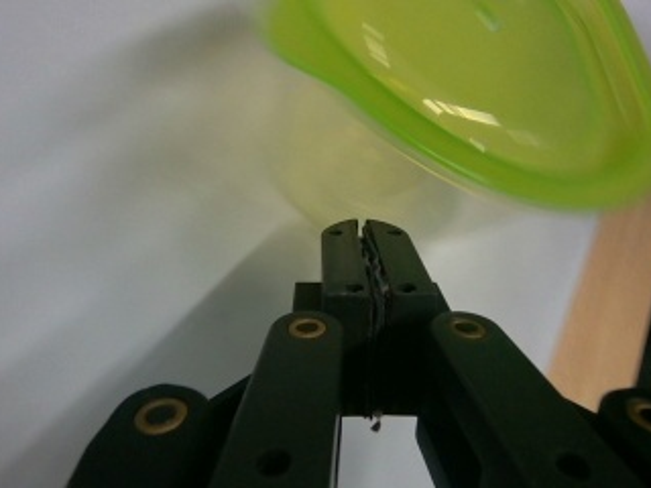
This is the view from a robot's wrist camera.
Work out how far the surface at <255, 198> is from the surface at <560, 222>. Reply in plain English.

distance from the surface at <255, 198> to the surface at <560, 222> is roughly 0.130 metres

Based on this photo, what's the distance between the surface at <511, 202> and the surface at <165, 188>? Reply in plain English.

The direct distance between the surface at <511, 202> and the surface at <165, 188> works out to 0.130 metres.

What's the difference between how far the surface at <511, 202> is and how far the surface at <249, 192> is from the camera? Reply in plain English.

Seen from the camera, the surface at <511, 202> lies further off than the surface at <249, 192> by about 0.044 metres.

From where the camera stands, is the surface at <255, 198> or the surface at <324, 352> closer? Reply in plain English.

Of the surface at <255, 198> and the surface at <324, 352>, the one in front from the camera's view is the surface at <324, 352>.

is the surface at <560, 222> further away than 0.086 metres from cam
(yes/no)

yes

